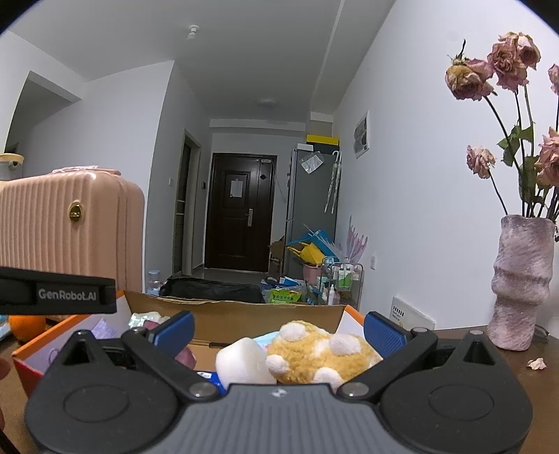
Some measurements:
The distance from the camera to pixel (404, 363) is 0.07 metres.
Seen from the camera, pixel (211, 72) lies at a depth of 2.46 metres.
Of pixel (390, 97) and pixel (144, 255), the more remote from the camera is pixel (144, 255).
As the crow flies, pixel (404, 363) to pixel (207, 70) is 3.29 metres.
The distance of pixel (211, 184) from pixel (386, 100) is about 3.57 metres.
